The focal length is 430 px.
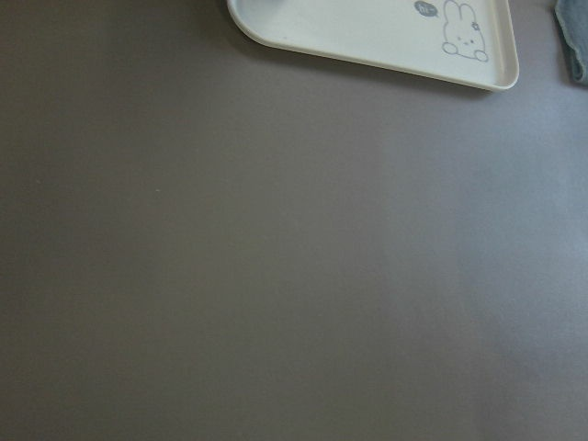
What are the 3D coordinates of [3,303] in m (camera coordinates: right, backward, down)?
(-0.158, -0.231, 0.044)

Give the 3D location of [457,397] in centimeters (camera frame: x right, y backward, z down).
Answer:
(13.6, -35.8, 14.6)

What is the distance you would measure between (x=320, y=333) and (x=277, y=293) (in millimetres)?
45

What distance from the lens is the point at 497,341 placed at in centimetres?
38.8

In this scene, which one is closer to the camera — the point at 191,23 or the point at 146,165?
the point at 146,165

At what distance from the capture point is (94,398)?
24.2cm

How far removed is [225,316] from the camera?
0.28m

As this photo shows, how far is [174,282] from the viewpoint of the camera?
27.1cm

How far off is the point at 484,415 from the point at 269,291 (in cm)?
22.5

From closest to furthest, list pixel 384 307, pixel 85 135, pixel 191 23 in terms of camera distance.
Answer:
pixel 85 135 → pixel 191 23 → pixel 384 307

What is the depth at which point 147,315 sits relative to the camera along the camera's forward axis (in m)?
0.26

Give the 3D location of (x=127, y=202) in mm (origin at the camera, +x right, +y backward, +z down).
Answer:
(-105, -268, -13)

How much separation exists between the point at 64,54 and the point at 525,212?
16.78 inches

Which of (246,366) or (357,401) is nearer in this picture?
(246,366)

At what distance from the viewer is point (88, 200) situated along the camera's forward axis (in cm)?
25.9

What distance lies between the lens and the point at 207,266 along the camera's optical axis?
282 mm

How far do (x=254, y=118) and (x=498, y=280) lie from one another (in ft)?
0.89

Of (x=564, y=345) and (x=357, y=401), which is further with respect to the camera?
(x=564, y=345)

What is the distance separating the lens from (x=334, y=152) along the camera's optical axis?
0.35 metres

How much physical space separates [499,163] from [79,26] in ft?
1.27

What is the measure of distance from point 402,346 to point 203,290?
0.558 ft

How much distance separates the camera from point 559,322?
0.42 metres

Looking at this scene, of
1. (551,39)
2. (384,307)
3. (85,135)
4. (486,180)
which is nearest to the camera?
(85,135)
